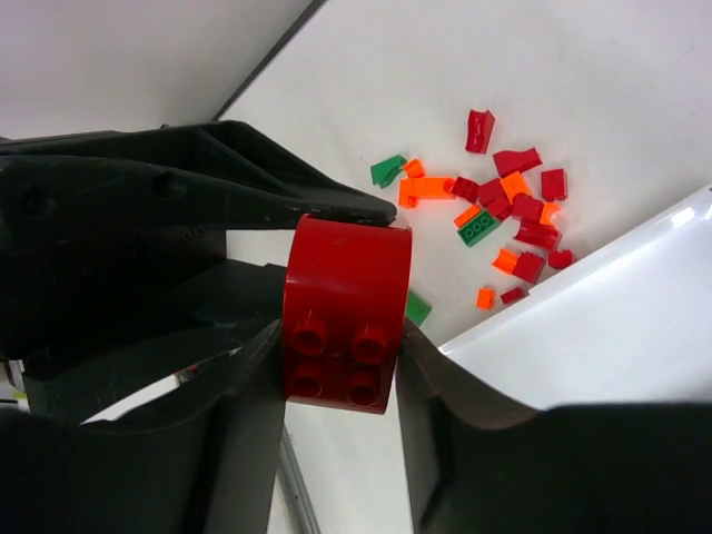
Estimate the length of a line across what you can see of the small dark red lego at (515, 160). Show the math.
Real span ≈ 3.2 cm
Opposite edges: (496, 165), (538, 155)
Span in pixels = √((538 − 496)² + (165 − 155)²) = 43 px
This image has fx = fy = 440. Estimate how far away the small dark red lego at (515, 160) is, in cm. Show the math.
Depth = focal length × real span / span in pixels = 440 × 3.2 / 43 = 32.7 cm
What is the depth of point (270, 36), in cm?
61.0
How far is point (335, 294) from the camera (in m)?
0.116
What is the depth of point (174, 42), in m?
0.559
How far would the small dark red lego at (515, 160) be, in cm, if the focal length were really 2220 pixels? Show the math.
Depth = focal length × real span / span in pixels = 2220 × 3.2 / 43 = 165.2 cm
